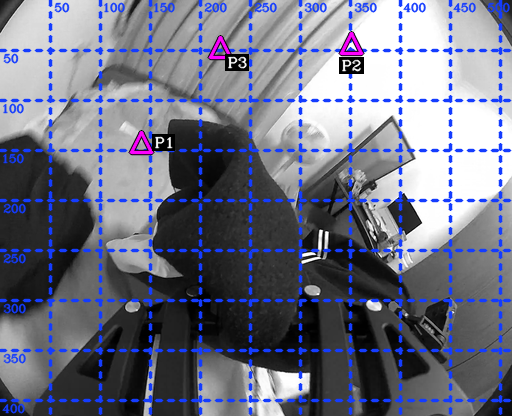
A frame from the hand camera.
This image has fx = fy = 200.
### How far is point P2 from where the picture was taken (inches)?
around 35.1in

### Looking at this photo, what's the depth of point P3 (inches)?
around 34.8in

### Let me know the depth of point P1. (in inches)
around 29.3in

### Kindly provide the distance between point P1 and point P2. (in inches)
around 54.6in

